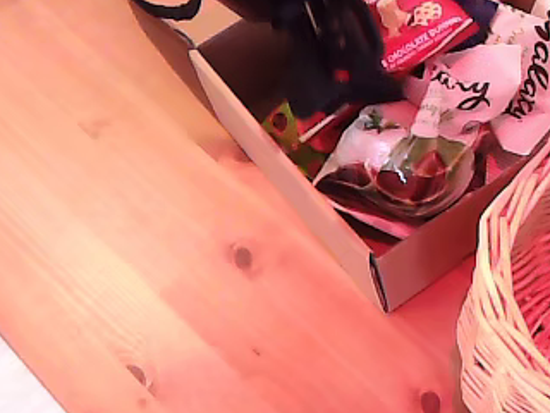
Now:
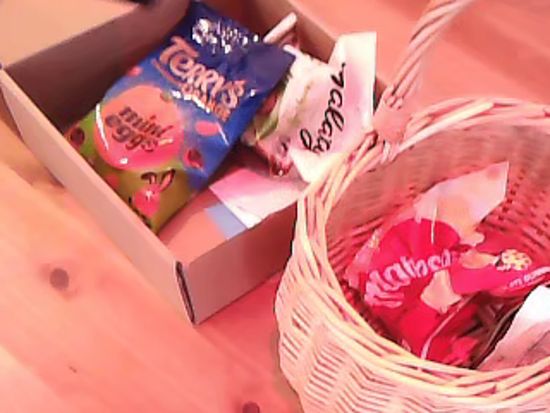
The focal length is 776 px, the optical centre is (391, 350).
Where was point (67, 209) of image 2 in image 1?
[251, 185]
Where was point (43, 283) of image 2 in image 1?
[228, 262]
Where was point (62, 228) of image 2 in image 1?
[246, 205]
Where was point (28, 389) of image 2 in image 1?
[215, 372]
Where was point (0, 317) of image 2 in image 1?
[190, 298]
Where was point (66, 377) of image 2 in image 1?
[250, 361]
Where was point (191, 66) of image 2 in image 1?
hidden
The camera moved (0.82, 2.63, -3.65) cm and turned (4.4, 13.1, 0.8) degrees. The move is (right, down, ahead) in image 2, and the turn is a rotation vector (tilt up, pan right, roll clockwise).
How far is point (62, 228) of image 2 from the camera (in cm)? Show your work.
In image 1: (246, 205)
Lens distortion: small
With the camera's turn undone = (246, 205) rotated by (-4.4, -13.1, -0.8) degrees = (52, 261)
Disparity in y = 261 - 228 = 33 px
Pixels from centre = 261 - 350 = -89 px
Depth = (focal length * move down - pixels from centre * move ahead) / disparity = (776 * 2.63 - (-89) * (-3.65)) / 33 = (2040.88 - 324.85) / 33 = 1716.03 / 33 = 52.0 cm
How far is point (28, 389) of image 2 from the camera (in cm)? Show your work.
In image 1: (215, 372)
Lens distortion: small
With the camera's turn undone = (215, 372) rotated by (-4.4, -13.1, -0.8) degrees = (14, 441)
Disparity in y = 441 - 389 = 52 px
Pixels from centre = 441 - 350 = 91 px
Depth = (focal length * move down - pixels from centre * move ahead) / disparity = (776 * 2.63 - 91 * (-3.65)) / 52 = (2040.88 - (-332.15)) / 52 = 2373.03 / 52 = 45.6 cm
